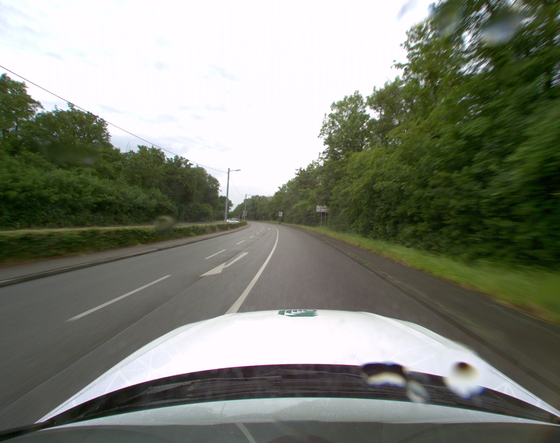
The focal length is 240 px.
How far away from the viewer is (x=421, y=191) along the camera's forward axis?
897 cm

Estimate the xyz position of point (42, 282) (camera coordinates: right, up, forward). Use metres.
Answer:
(-5.82, -1.48, 6.25)

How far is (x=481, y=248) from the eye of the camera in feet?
23.1

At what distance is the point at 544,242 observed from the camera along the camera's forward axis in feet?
16.7

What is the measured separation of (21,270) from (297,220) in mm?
58108

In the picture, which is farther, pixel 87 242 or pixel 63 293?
pixel 87 242

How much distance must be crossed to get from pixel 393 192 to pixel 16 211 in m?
32.5

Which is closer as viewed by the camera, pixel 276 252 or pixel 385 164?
pixel 276 252

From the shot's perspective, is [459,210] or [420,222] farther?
[420,222]

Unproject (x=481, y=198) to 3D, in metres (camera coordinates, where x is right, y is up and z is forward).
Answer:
(6.16, 0.68, 6.86)

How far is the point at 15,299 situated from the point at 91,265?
356 cm

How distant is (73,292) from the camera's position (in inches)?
213

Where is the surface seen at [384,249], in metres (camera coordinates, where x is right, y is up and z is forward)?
(4.29, -1.14, 9.44)

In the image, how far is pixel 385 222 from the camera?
1398 centimetres

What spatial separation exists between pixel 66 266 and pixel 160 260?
2654 millimetres

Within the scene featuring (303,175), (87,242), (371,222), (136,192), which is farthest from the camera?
(303,175)

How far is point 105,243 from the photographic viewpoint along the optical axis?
1103 centimetres

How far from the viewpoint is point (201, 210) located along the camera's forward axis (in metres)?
74.6

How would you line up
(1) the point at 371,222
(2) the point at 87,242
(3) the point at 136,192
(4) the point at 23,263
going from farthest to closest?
(3) the point at 136,192 > (1) the point at 371,222 > (2) the point at 87,242 > (4) the point at 23,263

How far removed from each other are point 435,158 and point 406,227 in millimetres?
3804

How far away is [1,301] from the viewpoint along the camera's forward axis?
16.0 ft

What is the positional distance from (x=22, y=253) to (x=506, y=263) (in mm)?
14461

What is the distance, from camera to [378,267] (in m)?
7.00
